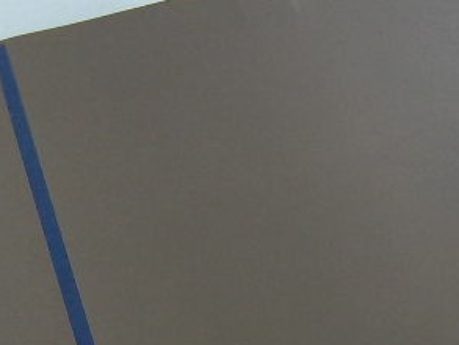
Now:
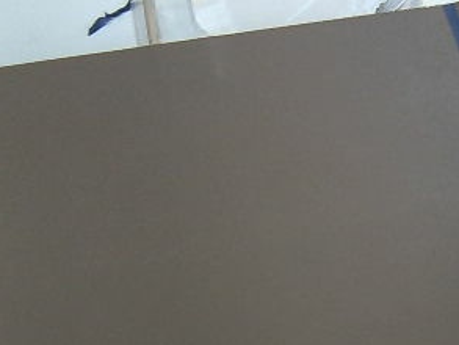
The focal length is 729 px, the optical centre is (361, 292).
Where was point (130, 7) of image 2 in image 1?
out of view
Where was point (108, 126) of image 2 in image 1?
[202, 60]
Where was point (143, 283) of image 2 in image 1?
[256, 197]
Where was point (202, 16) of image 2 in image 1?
out of view
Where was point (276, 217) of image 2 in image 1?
[369, 126]
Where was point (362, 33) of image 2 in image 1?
out of view
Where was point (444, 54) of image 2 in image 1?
out of view
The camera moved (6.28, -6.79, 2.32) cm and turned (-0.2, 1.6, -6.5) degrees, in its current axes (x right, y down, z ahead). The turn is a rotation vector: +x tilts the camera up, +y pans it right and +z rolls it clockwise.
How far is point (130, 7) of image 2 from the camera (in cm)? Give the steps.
Same point in image 1: out of view, so can't triangulate
Depth by eye ≈ 64.5 cm
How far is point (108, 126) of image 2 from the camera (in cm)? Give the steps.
Same point in image 1: (202, 60)
Lens distortion: small
Corrected for the turn = (202, 60) rotated by (0.2, -1.6, 6.5) degrees = (208, 38)
Disparity in x = 208 − 108 = 100 px
Pixels from centre = 208 − 361 = -153 px
Depth = (focal length × move right − pixels from centre × move ahead) / disparity = (729 × 6.28 − (-153) × 2.32) / 100 = (4578.12 − (-354.96)) / 100 = 4933.08 / 100 = 49.3 cm
